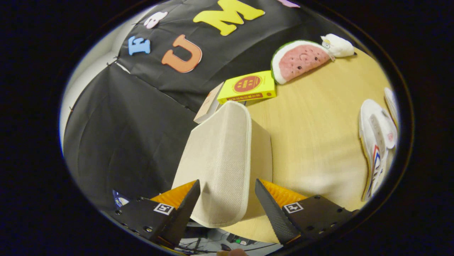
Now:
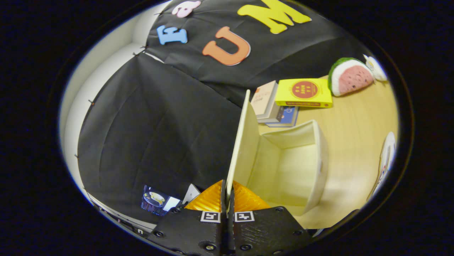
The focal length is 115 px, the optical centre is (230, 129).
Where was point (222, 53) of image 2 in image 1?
[178, 61]
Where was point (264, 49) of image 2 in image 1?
[214, 52]
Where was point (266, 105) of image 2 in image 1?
[210, 105]
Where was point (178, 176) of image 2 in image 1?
[144, 184]
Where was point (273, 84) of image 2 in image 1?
[221, 85]
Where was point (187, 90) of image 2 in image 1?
[148, 100]
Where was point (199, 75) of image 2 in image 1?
[158, 84]
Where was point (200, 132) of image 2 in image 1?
[159, 140]
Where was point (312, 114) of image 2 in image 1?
[256, 107]
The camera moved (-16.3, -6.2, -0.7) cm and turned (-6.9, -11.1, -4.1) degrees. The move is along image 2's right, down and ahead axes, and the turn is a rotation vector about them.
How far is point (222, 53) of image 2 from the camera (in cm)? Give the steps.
Match in image 1: (178, 61)
Lens distortion: too large to triangulate
Estimated depth ≈ 60.0 cm
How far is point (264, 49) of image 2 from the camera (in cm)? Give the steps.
Match in image 1: (214, 52)
Lens distortion: too large to triangulate
Estimated depth ≈ 48.4 cm
